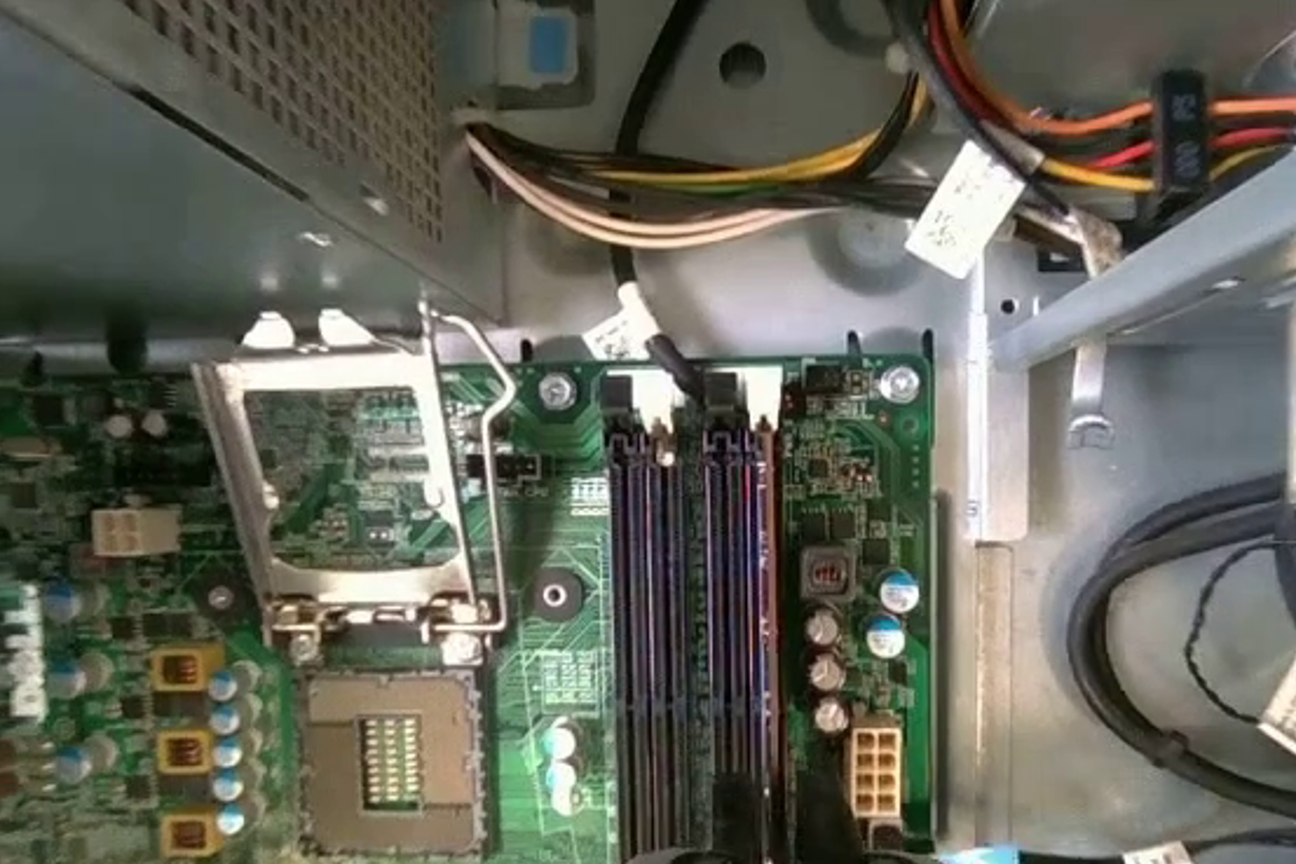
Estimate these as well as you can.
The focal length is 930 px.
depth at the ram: 18.7 cm
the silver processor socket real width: 4.0 cm
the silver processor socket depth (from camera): 20.3 cm
